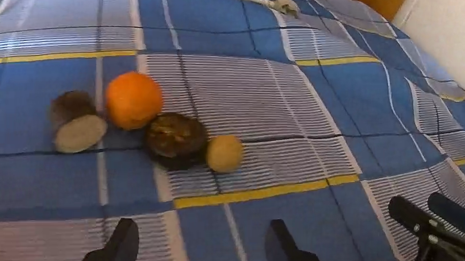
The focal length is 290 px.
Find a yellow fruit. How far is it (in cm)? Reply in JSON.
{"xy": [225, 149], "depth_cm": 19.7}
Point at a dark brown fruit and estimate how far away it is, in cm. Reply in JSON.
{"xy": [175, 139], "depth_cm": 19.1}
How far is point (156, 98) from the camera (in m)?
0.20
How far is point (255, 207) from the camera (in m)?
0.20
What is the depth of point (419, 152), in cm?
28.3
